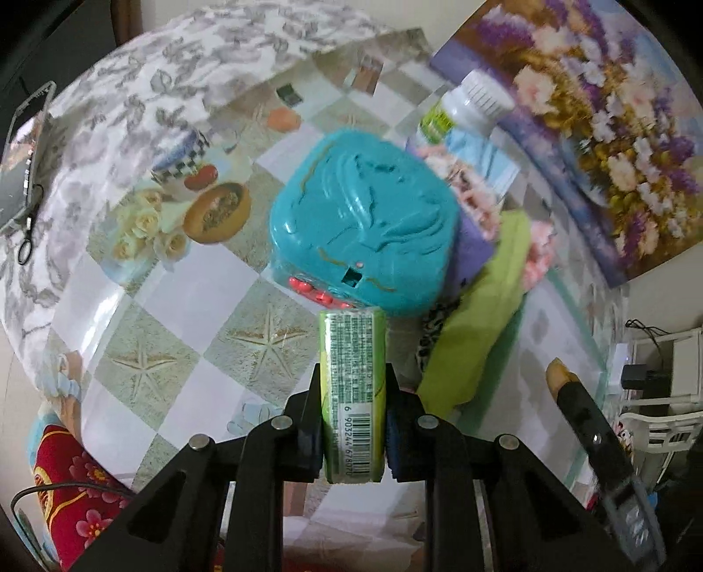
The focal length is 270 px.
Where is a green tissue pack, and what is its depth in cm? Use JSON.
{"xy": [355, 387], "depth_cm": 8.7}
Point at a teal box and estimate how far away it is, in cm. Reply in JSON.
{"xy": [365, 229], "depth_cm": 10.3}
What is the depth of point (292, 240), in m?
0.097
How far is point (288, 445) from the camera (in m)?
0.073
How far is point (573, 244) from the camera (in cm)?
32.9
